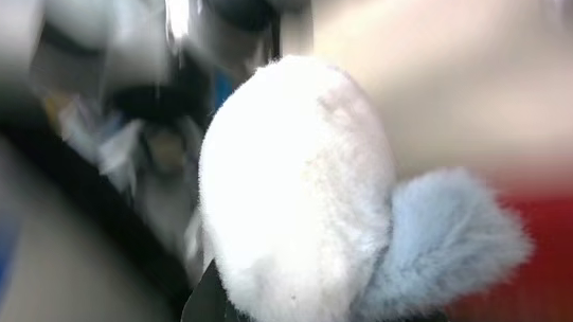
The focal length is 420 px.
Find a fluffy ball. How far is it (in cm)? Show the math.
Location: (298, 194)
Edge pixels: (213, 120), (403, 318)
Span in the image = sqrt((403 - 213)^2 + (318 - 120)^2) = 274 px
Physical span: about 4.4 cm
Distance = focal length * physical span / span in the image = 420 * 4.4 / 274 = 6.7 cm
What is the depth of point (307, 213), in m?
0.061
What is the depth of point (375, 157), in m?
0.065
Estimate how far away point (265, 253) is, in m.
0.062
